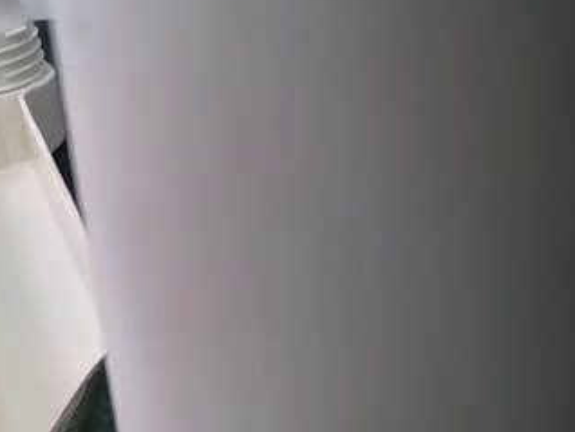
Question: Is the surface at column 47, row 136 nearer to the camera than the surface at column 407, row 122, or the other way round?
Answer: The surface at column 407, row 122.

Question: Tell me the distance between the camera and the surface at column 324, row 49.
Answer: 45 millimeters.

Question: What's the distance from my viewpoint to the surface at column 378, row 76?
Answer: 45 millimeters.

Question: Please tell me the depth of the surface at column 313, row 40 as seen from the camera.
Answer: 45 millimeters.

